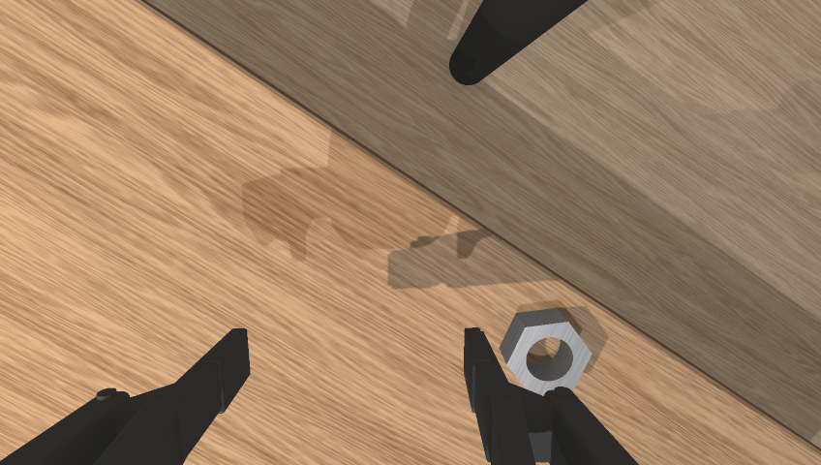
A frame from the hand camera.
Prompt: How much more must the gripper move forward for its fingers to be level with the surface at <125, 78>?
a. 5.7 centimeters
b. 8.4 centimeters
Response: b

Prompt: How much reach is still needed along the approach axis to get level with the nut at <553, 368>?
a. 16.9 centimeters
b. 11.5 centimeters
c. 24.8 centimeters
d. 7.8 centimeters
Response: d

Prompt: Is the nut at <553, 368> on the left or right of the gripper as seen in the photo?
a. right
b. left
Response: a

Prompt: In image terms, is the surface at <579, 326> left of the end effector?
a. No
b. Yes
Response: a

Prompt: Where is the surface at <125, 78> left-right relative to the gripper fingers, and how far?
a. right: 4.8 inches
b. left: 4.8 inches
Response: b

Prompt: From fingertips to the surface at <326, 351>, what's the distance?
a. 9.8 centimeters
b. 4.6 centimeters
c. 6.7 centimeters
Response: a

